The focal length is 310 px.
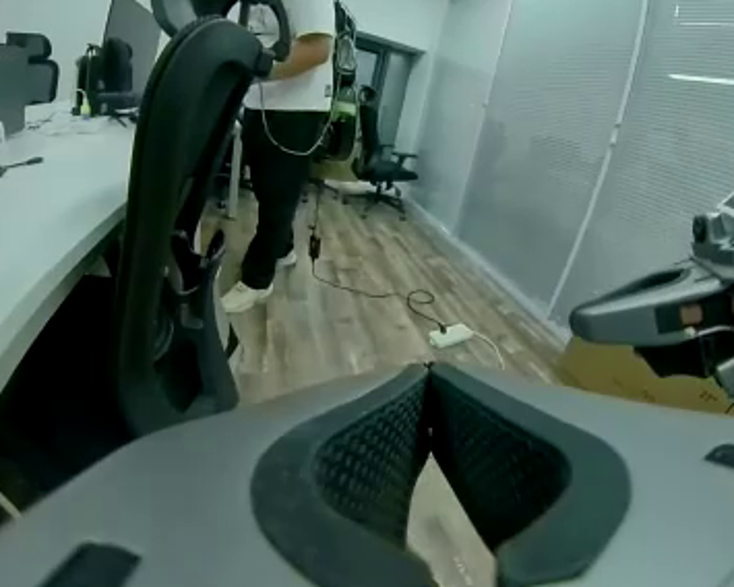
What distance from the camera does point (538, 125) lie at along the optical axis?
1556mm

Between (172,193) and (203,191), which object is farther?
(203,191)

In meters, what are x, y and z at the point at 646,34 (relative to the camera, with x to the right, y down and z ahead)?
(1.323, -1.189, 0.782)

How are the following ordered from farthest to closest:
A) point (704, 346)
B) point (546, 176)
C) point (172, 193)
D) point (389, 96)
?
point (389, 96) > point (546, 176) > point (172, 193) > point (704, 346)

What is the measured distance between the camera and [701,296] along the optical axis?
0.118m

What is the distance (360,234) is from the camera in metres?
2.397

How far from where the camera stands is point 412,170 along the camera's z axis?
3131mm

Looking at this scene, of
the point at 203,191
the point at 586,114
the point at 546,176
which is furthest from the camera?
the point at 546,176

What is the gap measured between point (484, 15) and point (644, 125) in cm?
187.0

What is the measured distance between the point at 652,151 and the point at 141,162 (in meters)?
1.716

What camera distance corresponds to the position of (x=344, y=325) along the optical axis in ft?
4.867

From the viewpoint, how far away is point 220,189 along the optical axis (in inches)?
104.12

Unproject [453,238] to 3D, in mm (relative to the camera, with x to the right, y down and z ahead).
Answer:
(735, -454, 2559)

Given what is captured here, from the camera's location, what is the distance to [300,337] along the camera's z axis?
4.496 feet

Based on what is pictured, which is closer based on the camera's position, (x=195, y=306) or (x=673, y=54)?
(x=195, y=306)

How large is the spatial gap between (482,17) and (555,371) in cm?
280.0

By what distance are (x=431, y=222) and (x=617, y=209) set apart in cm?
181.9

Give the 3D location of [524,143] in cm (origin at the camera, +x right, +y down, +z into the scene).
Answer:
(101.6, -95.4, 169.7)

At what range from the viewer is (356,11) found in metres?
2.339

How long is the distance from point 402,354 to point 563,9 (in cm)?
225.5

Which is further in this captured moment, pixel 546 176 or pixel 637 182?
pixel 546 176

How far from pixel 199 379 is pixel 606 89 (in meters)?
1.992

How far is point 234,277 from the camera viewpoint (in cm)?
163.2
